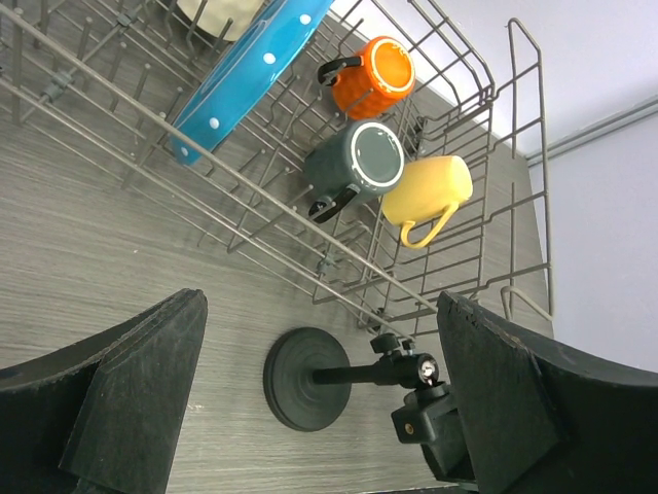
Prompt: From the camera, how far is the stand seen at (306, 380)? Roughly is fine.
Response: 438 mm

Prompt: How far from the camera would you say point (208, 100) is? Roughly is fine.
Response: 279 mm

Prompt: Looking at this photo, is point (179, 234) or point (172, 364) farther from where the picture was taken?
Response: Point (179, 234)

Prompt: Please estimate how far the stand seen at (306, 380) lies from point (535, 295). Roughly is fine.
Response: 610 mm

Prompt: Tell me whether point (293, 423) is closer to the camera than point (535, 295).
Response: Yes

